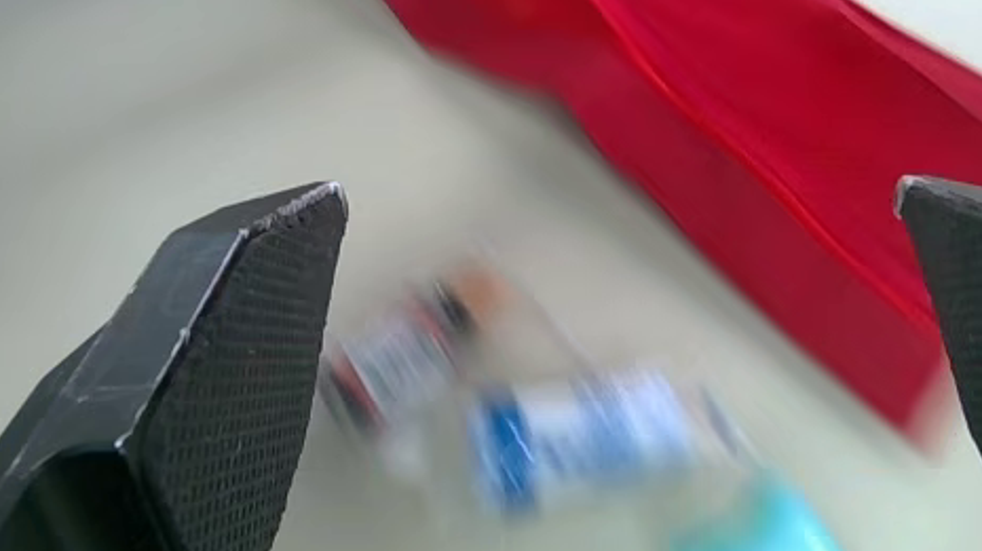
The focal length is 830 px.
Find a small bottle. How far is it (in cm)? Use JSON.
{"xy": [387, 374], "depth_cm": 24.4}
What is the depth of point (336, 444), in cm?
24.6
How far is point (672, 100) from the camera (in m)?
0.33
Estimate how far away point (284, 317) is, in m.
0.08
